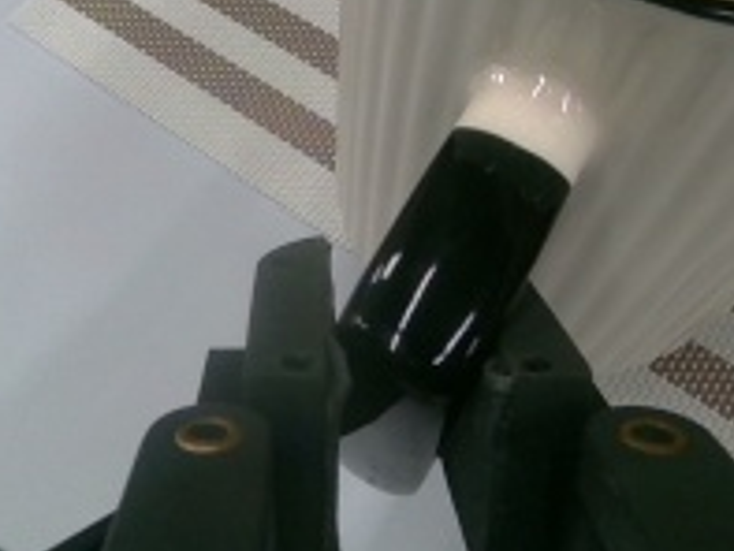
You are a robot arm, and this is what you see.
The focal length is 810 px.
Q1. Please tell me the depth of the surface at (236, 206) as seen from the camera. Roughly is fine. Tell me briefly.
A1. Somewhere near 20 centimetres.

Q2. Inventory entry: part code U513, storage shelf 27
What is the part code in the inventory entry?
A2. U513

Q3. How far back from the lens is the surface at (448, 217)? Roughly is fine. Tell me briefly.
A3. 7 centimetres or so.

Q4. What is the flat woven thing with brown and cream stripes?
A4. A placemat or woven mat

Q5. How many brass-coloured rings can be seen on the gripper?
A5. Two

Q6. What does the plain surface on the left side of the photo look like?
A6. Smooth, pale grey-white

Q7. Find the depth of the spot located at (706, 128). Roughly is fine. Answer in a sentence.
A7. It's roughly 7 centimetres from the lens.

